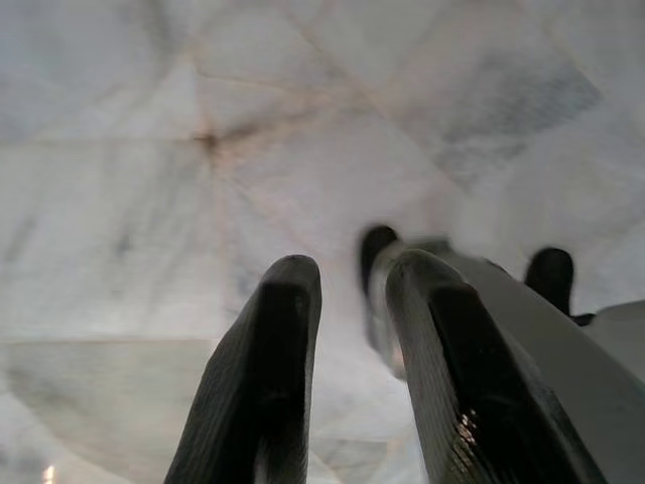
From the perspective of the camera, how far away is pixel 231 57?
2.070 feet

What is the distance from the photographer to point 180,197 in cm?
65.1

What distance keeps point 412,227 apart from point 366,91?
0.222 m

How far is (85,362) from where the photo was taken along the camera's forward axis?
0.677 meters

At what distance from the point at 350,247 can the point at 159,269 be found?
12.18 inches

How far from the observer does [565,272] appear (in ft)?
2.058

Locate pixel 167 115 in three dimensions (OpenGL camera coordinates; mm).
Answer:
(-249, 198, -642)

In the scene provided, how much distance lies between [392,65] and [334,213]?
0.798 ft

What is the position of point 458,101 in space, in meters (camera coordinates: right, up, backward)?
(0.202, 0.215, -0.626)

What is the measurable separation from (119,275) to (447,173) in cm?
55.0

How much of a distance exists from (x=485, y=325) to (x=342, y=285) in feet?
1.923

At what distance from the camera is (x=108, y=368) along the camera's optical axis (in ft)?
2.218

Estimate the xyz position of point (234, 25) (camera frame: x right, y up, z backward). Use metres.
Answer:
(-0.141, 0.332, -0.627)

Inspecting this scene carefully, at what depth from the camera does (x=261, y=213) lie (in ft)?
2.125

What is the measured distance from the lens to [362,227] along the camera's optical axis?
0.644 meters

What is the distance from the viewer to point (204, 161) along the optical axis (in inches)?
25.40

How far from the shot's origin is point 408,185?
63.7 centimetres

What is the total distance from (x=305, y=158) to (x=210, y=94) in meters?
0.180
